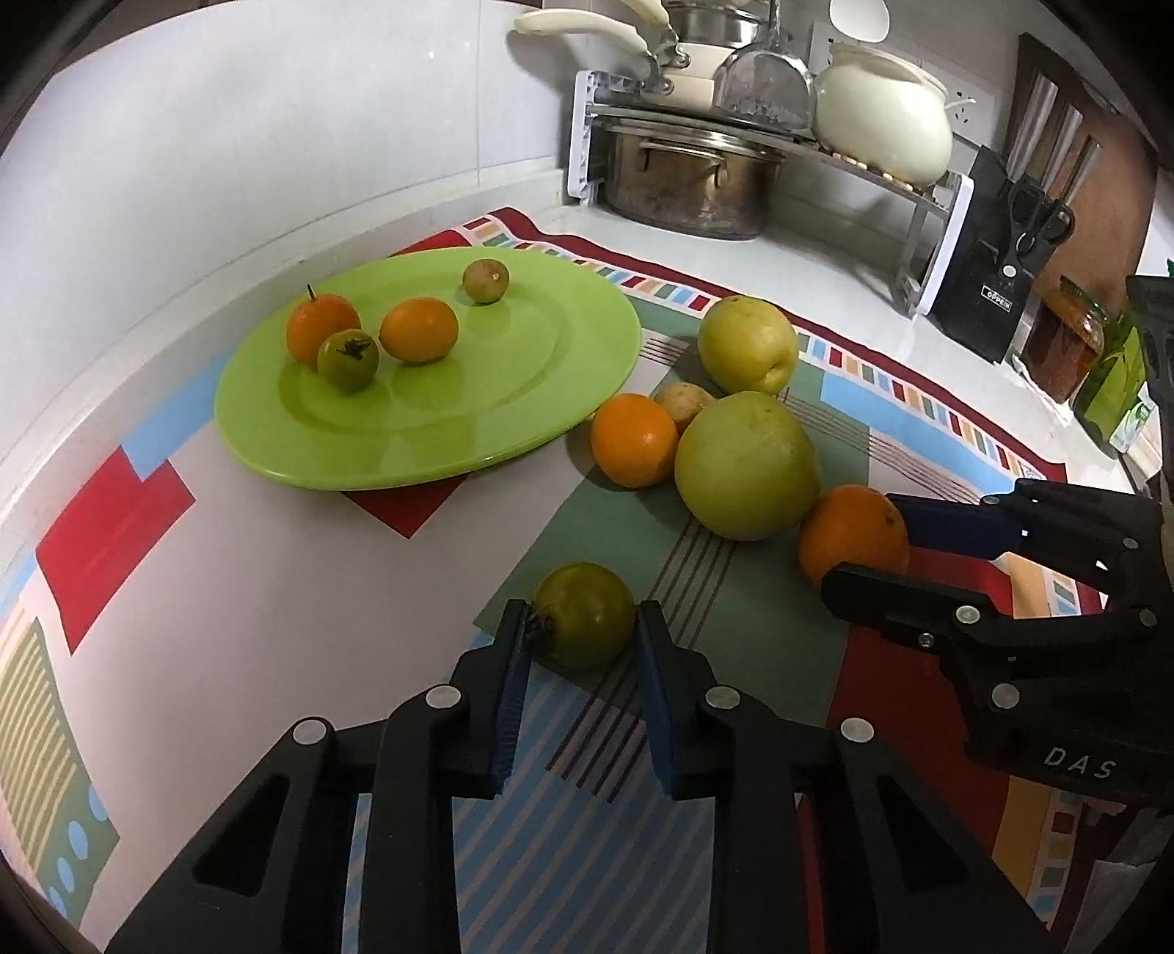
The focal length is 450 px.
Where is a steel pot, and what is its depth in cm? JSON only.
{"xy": [681, 184], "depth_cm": 35.3}
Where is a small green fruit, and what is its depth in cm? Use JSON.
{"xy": [582, 611], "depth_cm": 10.9}
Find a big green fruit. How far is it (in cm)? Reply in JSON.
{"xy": [745, 464], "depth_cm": 12.7}
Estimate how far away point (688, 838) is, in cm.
9.1
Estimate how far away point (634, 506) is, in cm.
16.2
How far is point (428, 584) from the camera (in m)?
0.137
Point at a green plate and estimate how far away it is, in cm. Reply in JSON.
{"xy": [454, 449], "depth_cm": 15.3}
